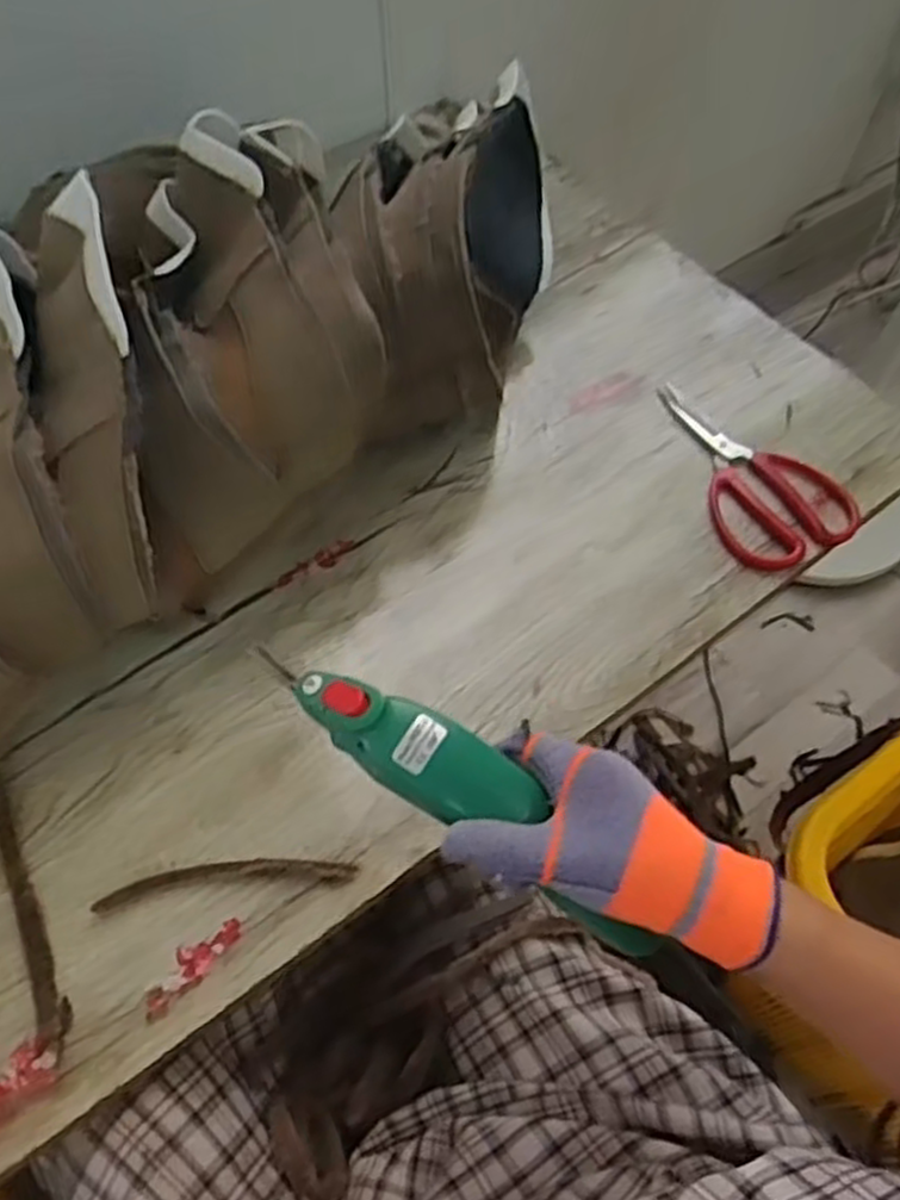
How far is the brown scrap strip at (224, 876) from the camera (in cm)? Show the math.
Edge pixels: (94, 903), (359, 868)
Actual size parallel to the image plane ≈ 15.1 cm
Size in pixels = √((359 - 94)² + (903 - 868)²) = 267 px
Focal length ≈ 920 px
Distance = focal length · actual size / size in pixels = 920 · 15.1 / 267 = 52.0 cm
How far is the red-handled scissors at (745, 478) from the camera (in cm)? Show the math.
Edge pixels: (662, 405), (861, 514)
Actual size parallel to the image plane ≈ 17.1 cm
Size in pixels = √((861 - 662)² + (514 - 405)²) = 227 px
Distance = focal length · actual size / size in pixels = 920 · 17.1 / 227 = 69.3 cm
